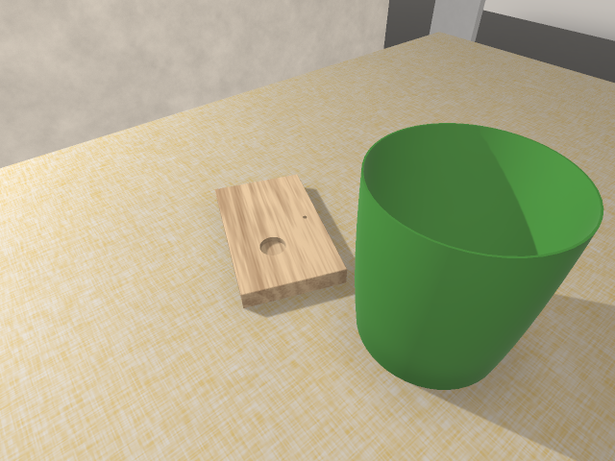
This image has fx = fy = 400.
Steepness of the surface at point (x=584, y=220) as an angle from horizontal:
90°
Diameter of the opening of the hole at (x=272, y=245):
2.5 centimetres
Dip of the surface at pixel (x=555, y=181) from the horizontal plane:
90°
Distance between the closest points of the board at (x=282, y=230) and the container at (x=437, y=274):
1.7 centimetres
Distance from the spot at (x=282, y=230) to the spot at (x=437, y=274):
21.5 centimetres
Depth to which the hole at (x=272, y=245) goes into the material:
0.6 centimetres
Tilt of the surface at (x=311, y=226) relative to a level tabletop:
0°
